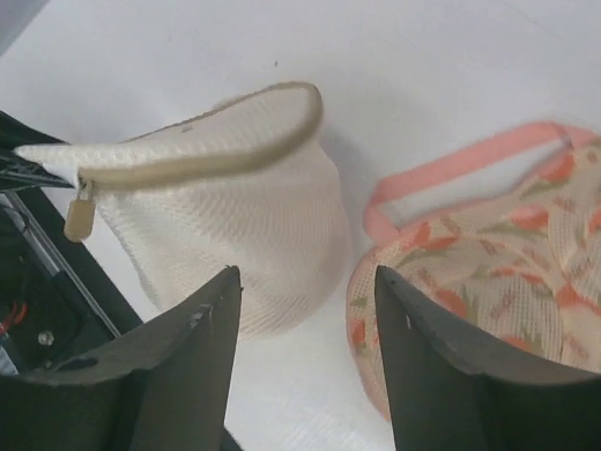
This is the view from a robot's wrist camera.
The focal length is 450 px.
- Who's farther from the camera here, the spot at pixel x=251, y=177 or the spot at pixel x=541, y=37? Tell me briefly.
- The spot at pixel x=541, y=37 is the more distant one.
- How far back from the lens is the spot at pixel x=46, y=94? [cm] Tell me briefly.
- About 51.9 centimeters from the camera.
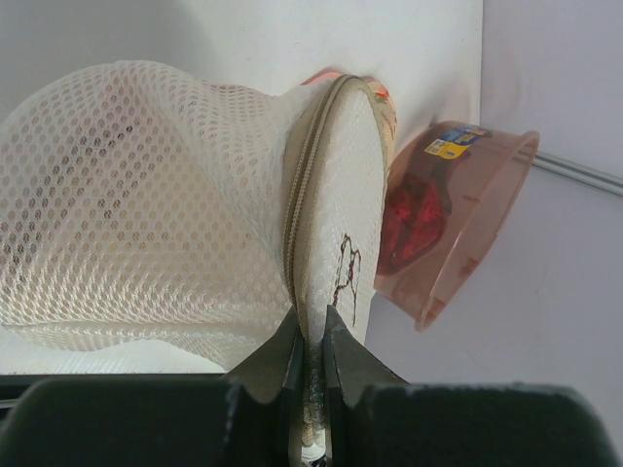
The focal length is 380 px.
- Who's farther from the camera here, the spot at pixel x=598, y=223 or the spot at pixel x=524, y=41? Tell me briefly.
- The spot at pixel x=598, y=223 is the more distant one.
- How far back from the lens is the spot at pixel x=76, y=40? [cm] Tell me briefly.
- About 21.3 centimeters from the camera.
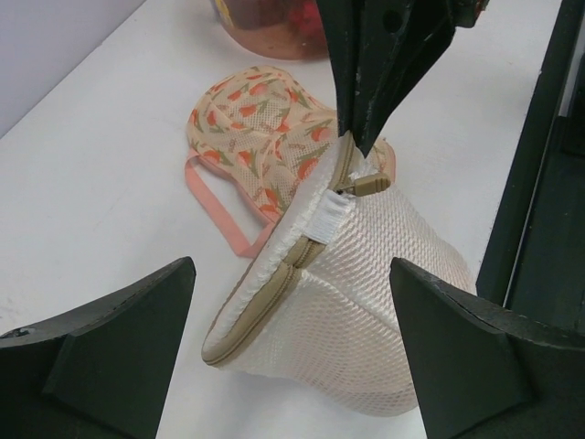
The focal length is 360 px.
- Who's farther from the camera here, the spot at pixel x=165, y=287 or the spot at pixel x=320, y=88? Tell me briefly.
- The spot at pixel x=320, y=88 is the more distant one.
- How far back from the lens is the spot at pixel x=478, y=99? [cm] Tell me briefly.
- About 49.8 centimeters from the camera.
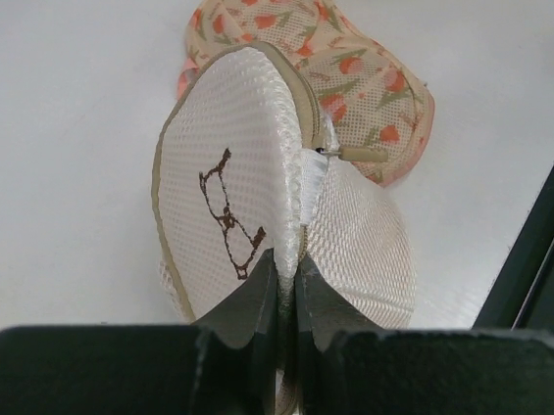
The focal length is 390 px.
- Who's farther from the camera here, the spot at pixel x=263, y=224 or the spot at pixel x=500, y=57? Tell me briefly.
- The spot at pixel x=500, y=57 is the more distant one.
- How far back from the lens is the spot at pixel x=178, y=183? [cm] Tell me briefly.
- About 21.3 centimeters from the camera.
